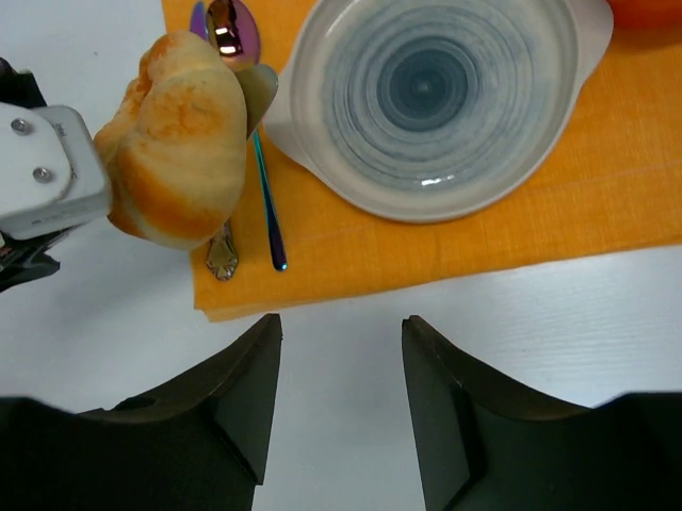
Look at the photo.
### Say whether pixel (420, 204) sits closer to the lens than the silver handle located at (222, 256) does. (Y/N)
Y

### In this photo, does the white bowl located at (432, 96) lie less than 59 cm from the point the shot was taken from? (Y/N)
Y

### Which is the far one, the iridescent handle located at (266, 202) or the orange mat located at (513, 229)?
It would be the iridescent handle.

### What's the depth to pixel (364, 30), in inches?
The camera is 11.5 in from pixel (364, 30).

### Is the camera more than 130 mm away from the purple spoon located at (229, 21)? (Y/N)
Y

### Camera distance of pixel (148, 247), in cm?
Approximately 34.8 cm.

